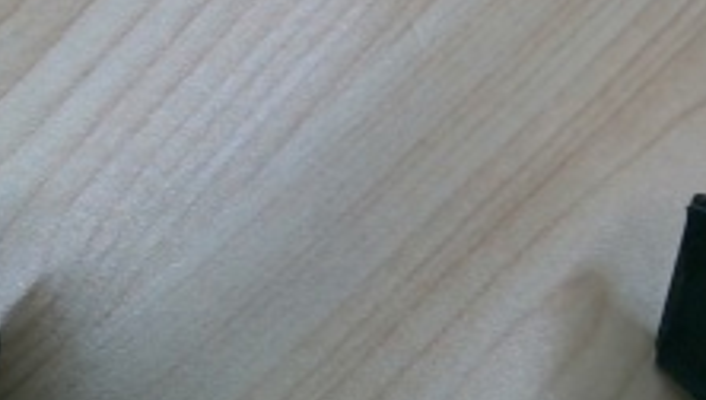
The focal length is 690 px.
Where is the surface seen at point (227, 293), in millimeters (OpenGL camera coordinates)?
(-18, -14, -98)

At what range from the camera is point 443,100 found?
4.56 inches

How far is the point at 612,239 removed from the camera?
0.353ft

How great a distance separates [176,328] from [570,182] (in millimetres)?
64

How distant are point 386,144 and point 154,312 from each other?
0.04 meters

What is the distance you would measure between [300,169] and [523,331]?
41 millimetres

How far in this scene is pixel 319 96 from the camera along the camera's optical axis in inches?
4.48

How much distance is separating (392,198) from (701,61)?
0.06 m

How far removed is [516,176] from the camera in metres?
0.11

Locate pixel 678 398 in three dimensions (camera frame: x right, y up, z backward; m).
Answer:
(0.044, -0.027, -0.098)

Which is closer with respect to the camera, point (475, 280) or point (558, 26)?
point (475, 280)

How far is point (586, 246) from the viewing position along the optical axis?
10.7cm

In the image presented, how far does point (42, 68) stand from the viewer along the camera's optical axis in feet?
0.36

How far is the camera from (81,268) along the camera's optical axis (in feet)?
0.32

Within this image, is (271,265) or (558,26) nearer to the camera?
(271,265)

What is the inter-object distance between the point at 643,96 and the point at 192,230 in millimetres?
77

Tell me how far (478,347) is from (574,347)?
14 mm

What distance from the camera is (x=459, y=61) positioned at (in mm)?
119

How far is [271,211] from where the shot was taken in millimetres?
104

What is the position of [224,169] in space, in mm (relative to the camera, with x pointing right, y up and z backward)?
(-20, 5, -106)

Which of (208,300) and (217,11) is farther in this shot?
(217,11)
